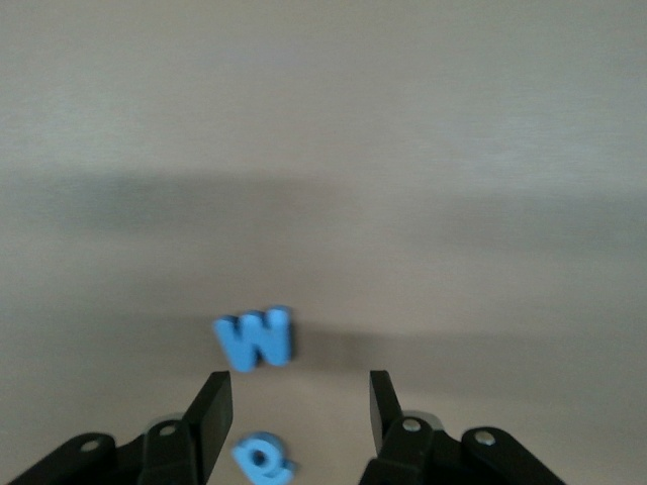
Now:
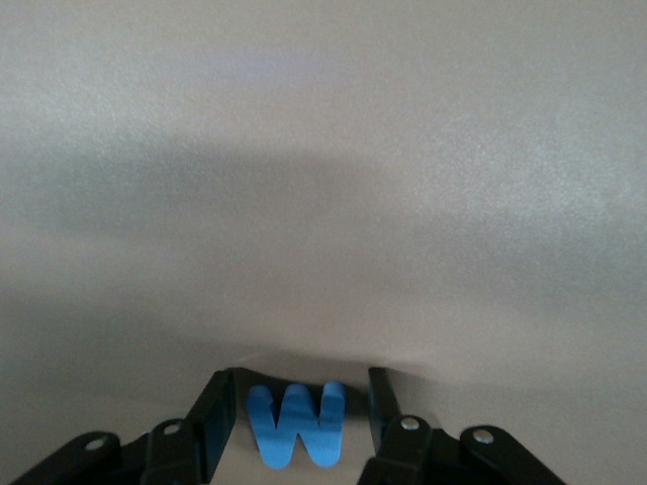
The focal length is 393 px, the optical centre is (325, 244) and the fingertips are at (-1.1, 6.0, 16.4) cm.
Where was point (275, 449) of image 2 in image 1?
[239, 352]
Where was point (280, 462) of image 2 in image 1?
[245, 363]
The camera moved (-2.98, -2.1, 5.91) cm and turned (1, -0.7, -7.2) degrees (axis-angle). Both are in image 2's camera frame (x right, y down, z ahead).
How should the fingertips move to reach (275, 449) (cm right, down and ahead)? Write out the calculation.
Same point in image 1: (239, 352)
Lens distortion: small
Without the rotation = (239, 352) rotated by (-1, 0.7, 7.2) degrees = (230, 348)
Disparity in y = 348 − 449 = -101 px
Pixels from centre = 348 − 244 = 104 px
Depth = (focal length × move down − pixels from centre × move ahead) ÷ disparity = (393 × (-2.1) − 104 × 5.91) ÷ (-101) = (-825.3 − 614.64) ÷ (-101) = -1439.94 ÷ (-101) = 14.3 cm
Right of the camera = (x − centre x) × depth ÷ focal length = (275 − 325) × 14.3 ÷ 393 = -1.8 cm
Down from the camera = (y − centre y) × depth ÷ focal length = (449 − 244) × 14.3 ÷ 393 = 7.5 cm
From the fingertips = (right, down, depth) − fingertips = (-1.8, 7.5, 14.3) − (-1.1, 6.0, 16.4) = (-0.7, 1.5, -2.1) cm
Between the fingers? maybe
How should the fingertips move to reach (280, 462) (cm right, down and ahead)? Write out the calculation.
Same point in image 1: (245, 363)
Lens distortion: small
Without the rotation = (245, 363) rotated by (-1, 0.7, 7.2) degrees = (235, 359)
Disparity in y = 359 − 462 = -103 px
Pixels from centre = 359 − 244 = 115 px
Depth = (focal length × move down − pixels from centre × move ahead) ÷ disparity = (393 × (-2.1) − 115 × 5.91) ÷ (-103) = (-825.3 − 679.65) ÷ (-103) = -1504.95 ÷ (-103) = 14.6 cm
Right of the camera = (x − centre x) × depth ÷ focal length = (280 − 325) × 14.6 ÷ 393 = -1.7 cm
Down from the camera = (y − centre y) × depth ÷ focal length = (462 − 244) × 14.6 ÷ 393 = 8.1 cm
From the fingertips = (right, down, depth) − fingertips = (-1.7, 8.1, 14.6) − (-1.1, 6.0, 16.4) = (-0.6, 2.1, -1.8) cm
Between the fingers? no
